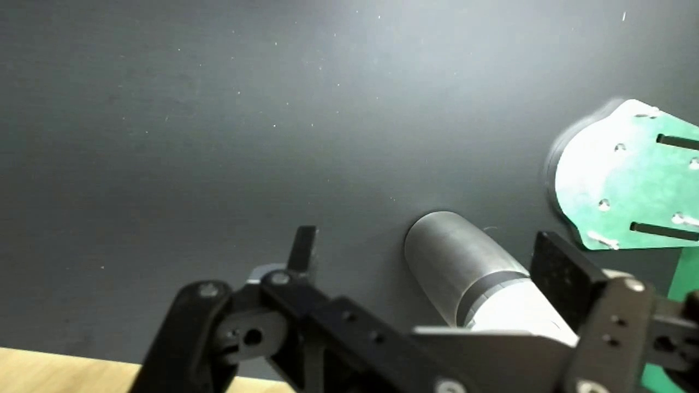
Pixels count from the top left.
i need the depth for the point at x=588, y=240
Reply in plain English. Approximately 20.2 inches.
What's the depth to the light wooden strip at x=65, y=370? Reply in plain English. Estimated at 52.1 inches.
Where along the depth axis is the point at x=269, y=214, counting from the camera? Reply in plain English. The camera is 19.6 inches from the point at x=269, y=214.
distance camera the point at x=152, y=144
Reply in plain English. Depth: 18.7 inches.
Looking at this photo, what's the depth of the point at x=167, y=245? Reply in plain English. Depth: 19.6 inches.
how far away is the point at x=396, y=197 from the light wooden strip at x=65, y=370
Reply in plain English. It's about 55.6 inches.
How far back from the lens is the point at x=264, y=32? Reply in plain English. I'd say 18.2 inches.
